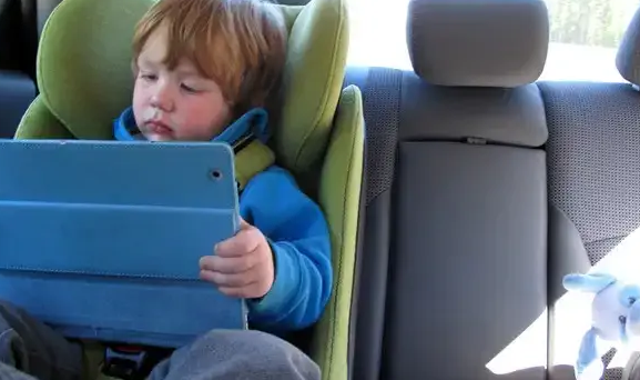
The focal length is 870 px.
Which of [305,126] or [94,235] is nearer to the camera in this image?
[94,235]

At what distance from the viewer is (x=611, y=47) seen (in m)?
2.00

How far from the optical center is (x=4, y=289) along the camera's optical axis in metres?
1.14

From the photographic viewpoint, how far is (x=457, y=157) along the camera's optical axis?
1.65 metres

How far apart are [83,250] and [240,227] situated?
0.20m

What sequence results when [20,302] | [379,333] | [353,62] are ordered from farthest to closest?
[353,62] → [379,333] → [20,302]

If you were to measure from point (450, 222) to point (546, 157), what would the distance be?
224 mm

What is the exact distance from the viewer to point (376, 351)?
160 cm

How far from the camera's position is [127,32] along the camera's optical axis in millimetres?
1501

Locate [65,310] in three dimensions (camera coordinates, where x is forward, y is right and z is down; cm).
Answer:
(113, -33, 16)

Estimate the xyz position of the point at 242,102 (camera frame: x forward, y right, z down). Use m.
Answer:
(1.37, -0.12, -0.14)

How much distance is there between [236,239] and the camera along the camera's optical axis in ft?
3.32

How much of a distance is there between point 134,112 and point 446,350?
2.36 ft

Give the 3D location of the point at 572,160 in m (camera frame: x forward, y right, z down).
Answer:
(1.65, 0.47, -0.06)

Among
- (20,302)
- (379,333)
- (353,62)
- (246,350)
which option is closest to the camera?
(246,350)

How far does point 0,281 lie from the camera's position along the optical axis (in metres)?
1.14

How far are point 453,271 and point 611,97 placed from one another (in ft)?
1.51

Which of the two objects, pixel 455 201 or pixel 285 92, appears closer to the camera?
pixel 285 92

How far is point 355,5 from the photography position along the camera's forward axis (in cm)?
201

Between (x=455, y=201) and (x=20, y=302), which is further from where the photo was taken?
(x=455, y=201)

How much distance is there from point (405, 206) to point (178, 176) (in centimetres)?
74

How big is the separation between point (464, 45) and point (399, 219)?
0.34 metres

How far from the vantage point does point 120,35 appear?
1.49 meters
